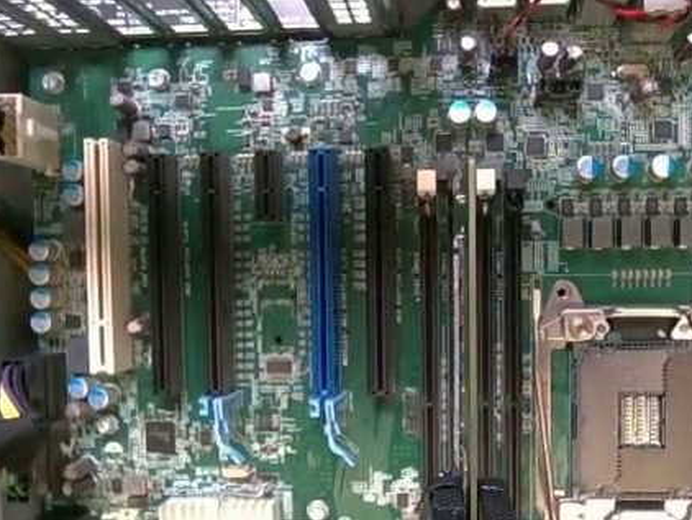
Measured from the camera, the large green motherboard located at (282, 317) is 24.8 centimetres away.
Measured from the camera, the open processor socket located at (640, 399) is 22.4 centimetres away.
Measured from the camera, the spot at pixel (241, 227) is 25.1 centimetres away.
Measured from the camera, the spot at pixel (579, 460) is 22.6 centimetres away.
Measured from the camera, the spot at pixel (68, 12) is 23.3 centimetres away.
Measured from the camera, the spot at pixel (666, 197) is 22.6 centimetres away.
In this photo, of the spot at pixel (617, 486) and the spot at pixel (79, 496), the more distant one is the spot at pixel (79, 496).
